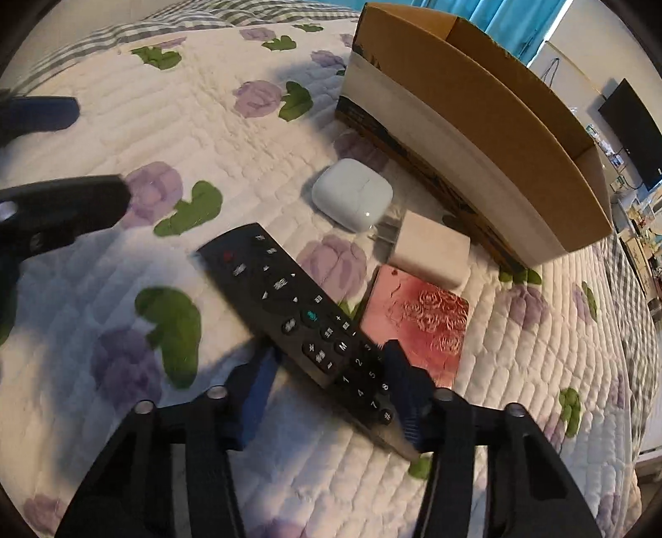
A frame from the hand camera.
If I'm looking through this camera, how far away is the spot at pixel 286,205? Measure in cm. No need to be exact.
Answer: 16
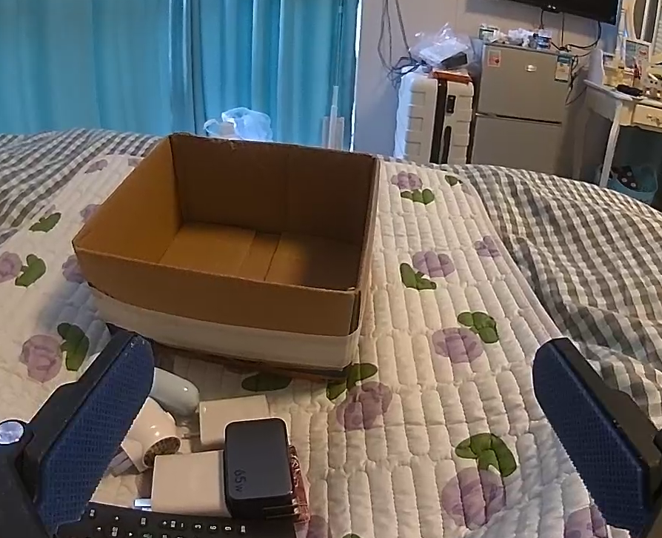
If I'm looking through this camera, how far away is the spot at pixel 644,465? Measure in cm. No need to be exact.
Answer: 6
